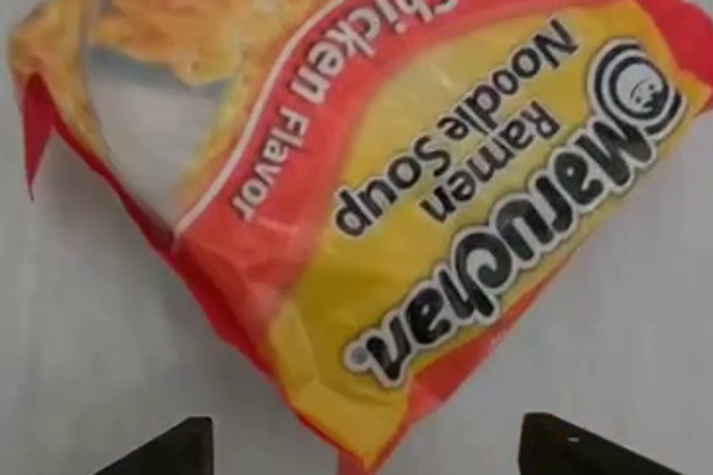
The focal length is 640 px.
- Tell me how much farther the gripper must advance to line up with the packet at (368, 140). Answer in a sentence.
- The gripper's remaining advance to be level with the packet at (368, 140) is 2.9 centimeters.
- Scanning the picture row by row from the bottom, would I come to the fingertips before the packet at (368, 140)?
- Yes.
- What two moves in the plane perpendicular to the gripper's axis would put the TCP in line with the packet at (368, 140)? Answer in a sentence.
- To center the packet at (368, 140) on the tool axis, the gripper moves 0.2 centimeters right and 4.7 centimeters up.
